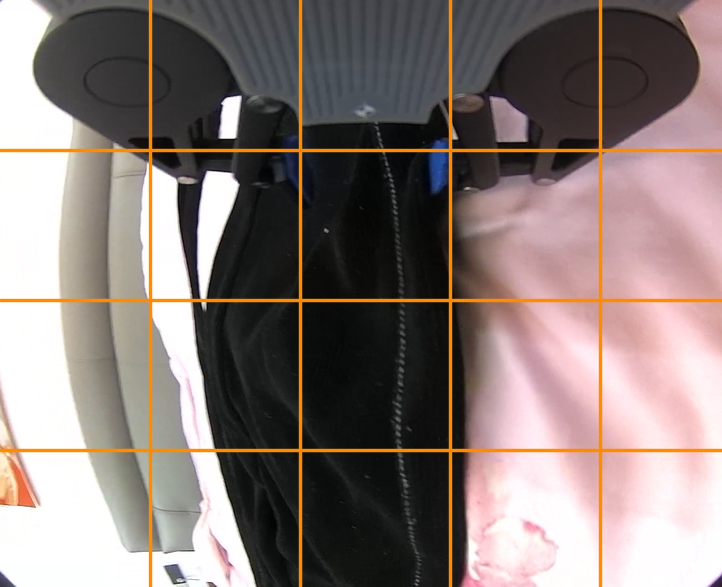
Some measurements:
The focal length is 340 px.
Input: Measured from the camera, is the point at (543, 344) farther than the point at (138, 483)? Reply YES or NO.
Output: NO
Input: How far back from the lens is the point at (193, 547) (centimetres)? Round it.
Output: around 116 cm
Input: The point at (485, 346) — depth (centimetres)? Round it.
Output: around 12 cm
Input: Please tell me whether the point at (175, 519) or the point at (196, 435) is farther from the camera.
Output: the point at (175, 519)
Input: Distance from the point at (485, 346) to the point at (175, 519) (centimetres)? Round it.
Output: around 167 cm
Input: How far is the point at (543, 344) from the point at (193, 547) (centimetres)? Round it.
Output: around 183 cm
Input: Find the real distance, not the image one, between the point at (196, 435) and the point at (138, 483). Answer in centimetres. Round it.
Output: around 67 cm
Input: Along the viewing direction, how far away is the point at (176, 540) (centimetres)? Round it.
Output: around 113 cm
